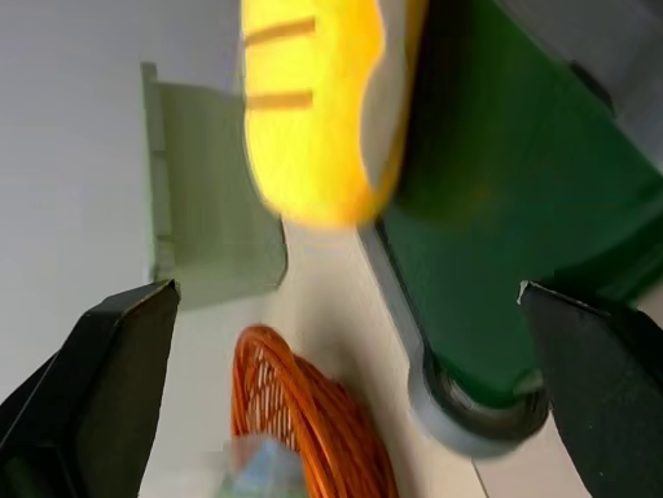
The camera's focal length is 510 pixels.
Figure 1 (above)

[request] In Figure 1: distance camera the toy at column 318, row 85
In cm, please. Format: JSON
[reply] {"value_cm": 11.6}
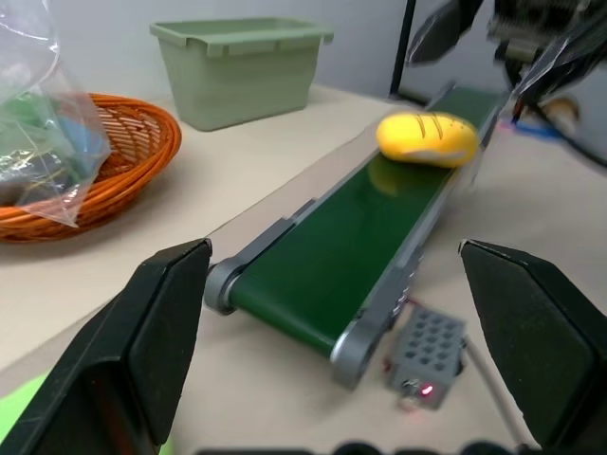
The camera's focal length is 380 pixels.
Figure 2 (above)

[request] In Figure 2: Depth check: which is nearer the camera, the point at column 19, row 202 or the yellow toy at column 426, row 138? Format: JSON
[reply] {"value": "point at column 19, row 202"}
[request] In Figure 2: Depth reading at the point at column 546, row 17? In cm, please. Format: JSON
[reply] {"value_cm": 19.9}
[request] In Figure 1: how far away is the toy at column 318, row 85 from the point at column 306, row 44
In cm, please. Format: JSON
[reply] {"value_cm": 1.0}
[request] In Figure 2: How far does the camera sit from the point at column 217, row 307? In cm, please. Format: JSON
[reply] {"value_cm": 23.1}
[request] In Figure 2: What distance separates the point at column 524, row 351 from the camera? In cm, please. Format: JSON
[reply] {"value_cm": 7.4}
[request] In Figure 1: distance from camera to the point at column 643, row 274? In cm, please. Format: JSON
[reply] {"value_cm": 8.6}
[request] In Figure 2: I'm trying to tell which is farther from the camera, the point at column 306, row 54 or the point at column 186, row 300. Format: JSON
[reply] {"value": "point at column 306, row 54"}
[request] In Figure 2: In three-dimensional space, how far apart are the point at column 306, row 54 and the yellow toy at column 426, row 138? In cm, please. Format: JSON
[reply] {"value_cm": 37.5}
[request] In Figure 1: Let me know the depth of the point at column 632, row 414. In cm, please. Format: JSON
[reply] {"value_cm": 7.2}
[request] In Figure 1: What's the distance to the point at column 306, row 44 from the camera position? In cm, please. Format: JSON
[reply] {"value_cm": 11.8}
